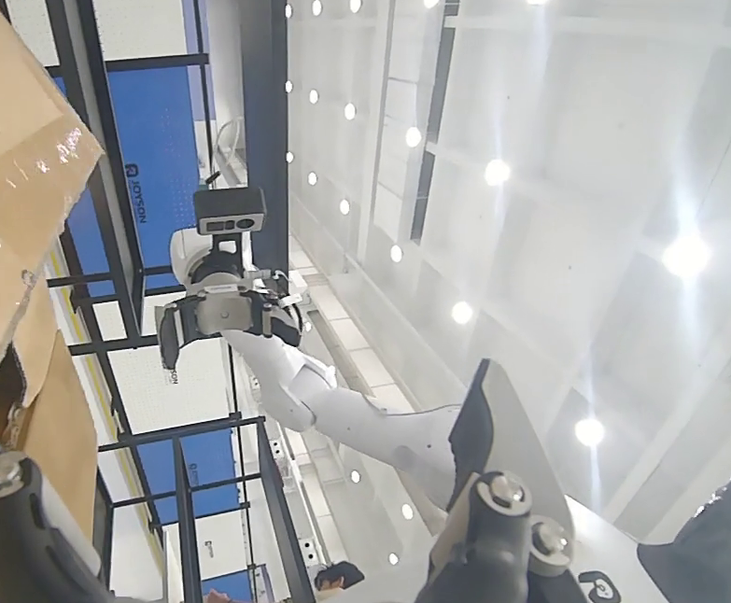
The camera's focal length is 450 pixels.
Question: Give the depth of the spot at pixel x=94, y=66 relative to the camera. Measure in m. Reply in plain English.
Answer: About 0.90 meters from the camera.

Question: What's the distance between the spot at pixel x=399, y=286 and the spot at pixel x=674, y=36? Measure in m. Reply in plain English.
Answer: The distance is about 3.47 meters.

Question: Do you think the spot at pixel x=273, y=326 or the spot at pixel x=442, y=208 is closer to the camera? Reply in plain English.
Answer: Going with the spot at pixel x=273, y=326.

Question: i need the depth for the spot at pixel x=206, y=146
Measure in m. Reply in plain English.
Answer: Looks like 2.84 meters.

